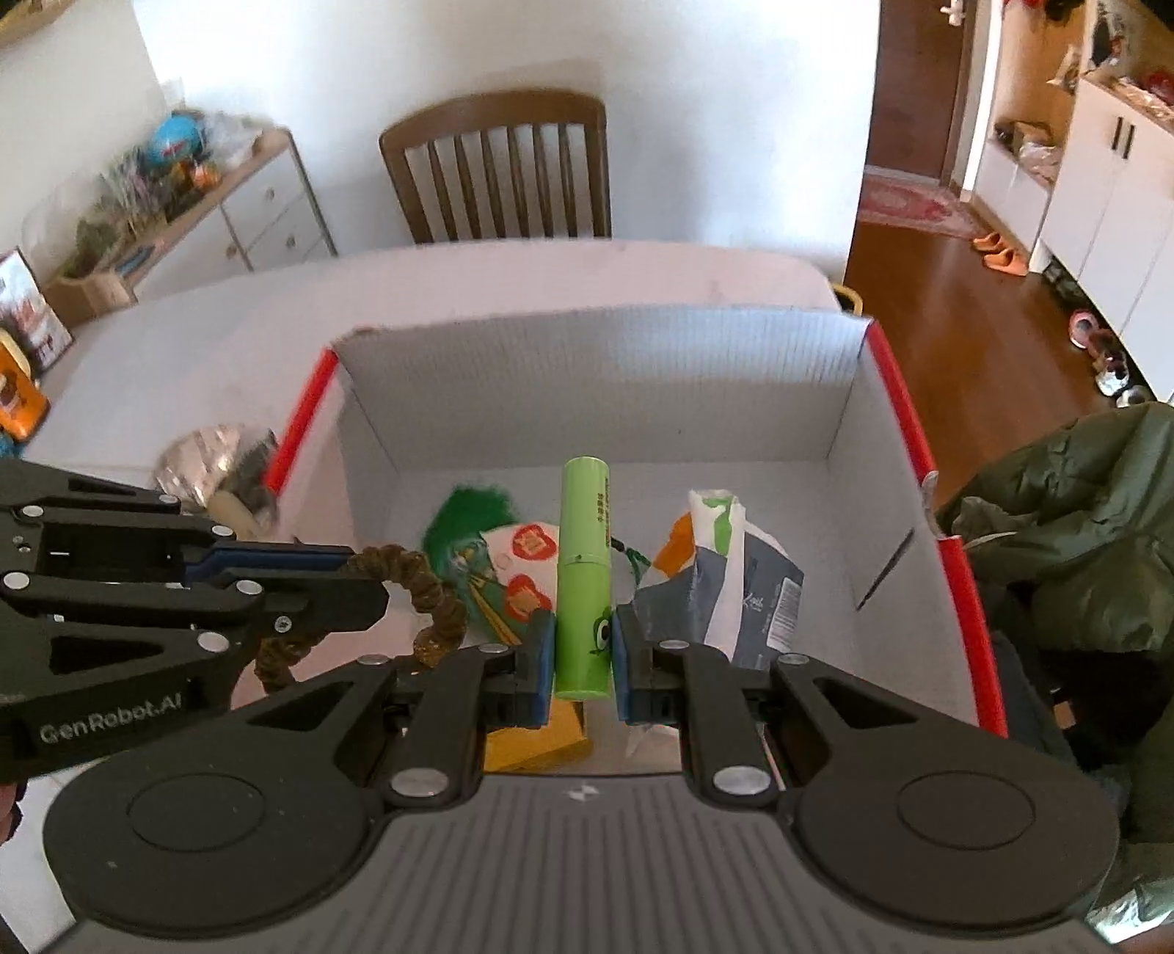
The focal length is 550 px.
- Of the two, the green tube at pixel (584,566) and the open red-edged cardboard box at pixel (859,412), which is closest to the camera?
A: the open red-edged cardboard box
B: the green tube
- B: the green tube
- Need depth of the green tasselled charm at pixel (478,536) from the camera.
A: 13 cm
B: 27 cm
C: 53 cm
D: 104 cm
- B: 27 cm
